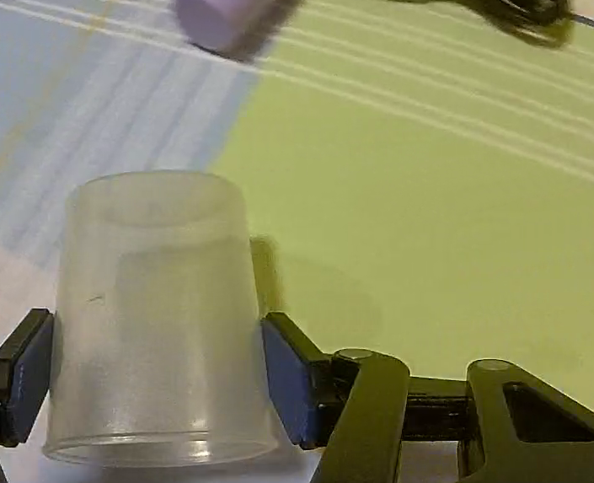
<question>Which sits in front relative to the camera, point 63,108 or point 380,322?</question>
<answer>Point 380,322.</answer>
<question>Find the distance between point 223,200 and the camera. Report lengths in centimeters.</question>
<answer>14.5 cm.</answer>
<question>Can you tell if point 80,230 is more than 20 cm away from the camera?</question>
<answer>No.</answer>
